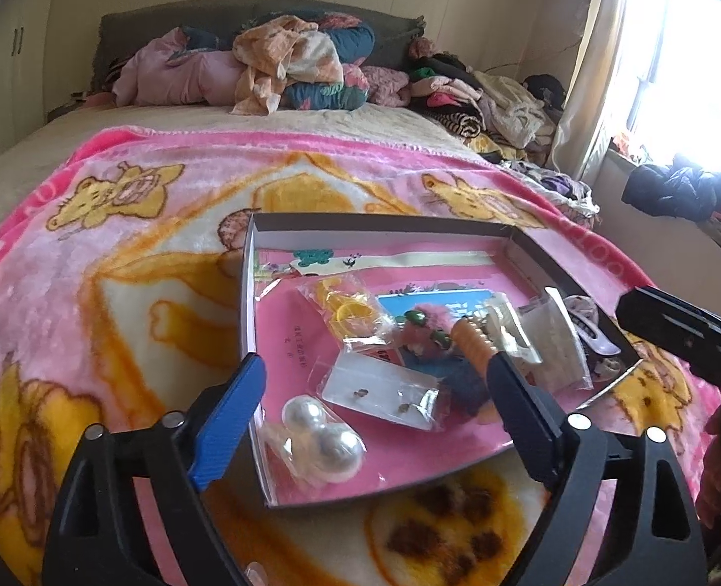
[request] How far off is the bagged pearl clip near x=322, y=442 from whoever took this picture? Answer in meters.
[reply] Maybe 0.121m.
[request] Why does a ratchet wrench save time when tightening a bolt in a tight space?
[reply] It turns the bolt in one direction and swings back freely, so you don't have to lift it off and reposition it after each stroke.
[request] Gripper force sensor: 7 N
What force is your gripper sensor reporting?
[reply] 7 N.
[request] Could you tell me how far apart the surface at x=383, y=483 and the surface at x=362, y=501 really are? Answer in meters.
[reply] 0.015m
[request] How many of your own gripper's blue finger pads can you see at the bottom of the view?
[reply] Two.
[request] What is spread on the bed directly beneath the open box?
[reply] A pink and yellow blanket.
[request] Distance of the bagged pearl clip near x=322, y=442 relative to the shallow grey-walled tray near x=247, y=278? Answer in meters.
[reply] Somewhere around 0.125m.
[request] how about the surface at x=383, y=483, is it farther than 0.22m from the camera
(Y/N)
[reply] N
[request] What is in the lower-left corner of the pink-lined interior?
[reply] It is a clear plastic bag holding shiny white pearl-like balls.
